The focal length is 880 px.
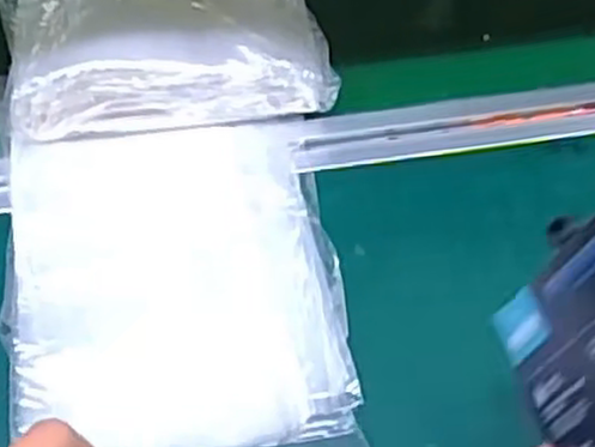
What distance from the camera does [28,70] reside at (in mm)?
451

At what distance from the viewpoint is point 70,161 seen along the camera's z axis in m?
0.46

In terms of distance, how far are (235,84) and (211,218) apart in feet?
0.25

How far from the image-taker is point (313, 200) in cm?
45.1

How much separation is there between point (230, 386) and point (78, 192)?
0.14 m

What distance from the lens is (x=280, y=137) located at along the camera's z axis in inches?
18.99

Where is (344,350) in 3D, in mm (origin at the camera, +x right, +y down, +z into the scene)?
(21, 56, 388)

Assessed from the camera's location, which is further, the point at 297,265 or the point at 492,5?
the point at 492,5

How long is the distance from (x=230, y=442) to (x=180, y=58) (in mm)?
203

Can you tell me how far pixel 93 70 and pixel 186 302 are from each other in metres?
0.13

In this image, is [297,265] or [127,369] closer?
[127,369]

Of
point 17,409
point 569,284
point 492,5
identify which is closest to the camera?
point 569,284

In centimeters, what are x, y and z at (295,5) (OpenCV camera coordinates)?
(-0.1, -13.1, 53.0)

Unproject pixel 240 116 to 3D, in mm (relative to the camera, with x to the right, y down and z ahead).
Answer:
(-32, -60, 492)

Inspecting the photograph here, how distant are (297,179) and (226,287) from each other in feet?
0.24

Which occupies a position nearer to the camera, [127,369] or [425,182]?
[127,369]

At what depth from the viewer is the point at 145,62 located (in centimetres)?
45.4

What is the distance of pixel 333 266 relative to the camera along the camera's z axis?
415 mm

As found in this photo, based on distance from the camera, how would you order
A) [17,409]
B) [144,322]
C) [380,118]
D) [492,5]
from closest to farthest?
[17,409], [144,322], [380,118], [492,5]

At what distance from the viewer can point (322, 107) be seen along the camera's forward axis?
18.87 inches

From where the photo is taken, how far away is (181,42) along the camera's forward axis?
1.536ft

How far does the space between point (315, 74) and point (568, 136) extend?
15.0cm

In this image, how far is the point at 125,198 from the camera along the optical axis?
44.9 cm
